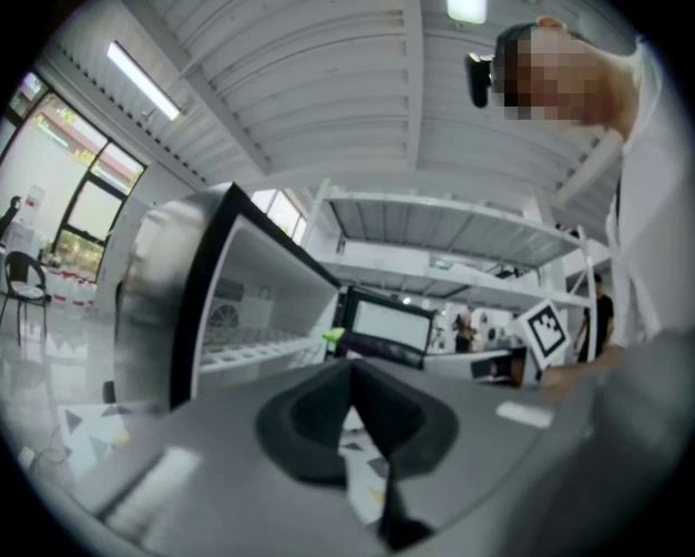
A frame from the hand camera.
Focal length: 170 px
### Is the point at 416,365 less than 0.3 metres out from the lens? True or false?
True.

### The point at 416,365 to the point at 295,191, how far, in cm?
About 561.6 centimetres apart.

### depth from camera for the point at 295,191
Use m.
4.734 metres or so.

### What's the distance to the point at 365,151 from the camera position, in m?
The point at 365,151 sits about 1.622 metres away.

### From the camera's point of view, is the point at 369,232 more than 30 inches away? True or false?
True.

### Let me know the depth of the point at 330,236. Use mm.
The point at 330,236 sits about 4799 millimetres away.

